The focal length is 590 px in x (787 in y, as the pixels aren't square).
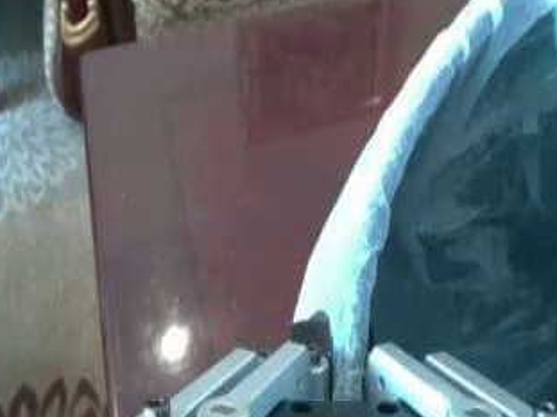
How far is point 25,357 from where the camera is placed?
45.69 inches

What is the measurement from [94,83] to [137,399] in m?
0.364

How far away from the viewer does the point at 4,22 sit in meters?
1.574

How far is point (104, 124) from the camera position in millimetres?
773

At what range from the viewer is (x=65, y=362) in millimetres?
1155

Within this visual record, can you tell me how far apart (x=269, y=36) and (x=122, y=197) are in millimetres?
295

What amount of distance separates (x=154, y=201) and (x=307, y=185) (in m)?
0.186

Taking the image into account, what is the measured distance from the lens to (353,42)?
862mm

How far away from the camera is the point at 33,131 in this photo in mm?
1415

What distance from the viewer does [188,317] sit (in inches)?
25.12

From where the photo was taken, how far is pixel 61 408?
3.658 feet

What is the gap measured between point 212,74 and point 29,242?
0.663 meters

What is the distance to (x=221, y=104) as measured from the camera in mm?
792

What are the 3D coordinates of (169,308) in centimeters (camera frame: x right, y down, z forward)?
(-11.7, 8.0, 64.3)

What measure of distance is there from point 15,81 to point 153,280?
3.305ft

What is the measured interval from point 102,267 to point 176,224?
0.298ft

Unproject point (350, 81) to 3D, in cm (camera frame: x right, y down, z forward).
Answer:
(10.4, -13.7, 82.0)

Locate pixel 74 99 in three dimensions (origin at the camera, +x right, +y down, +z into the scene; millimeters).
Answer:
(-462, -189, 1332)
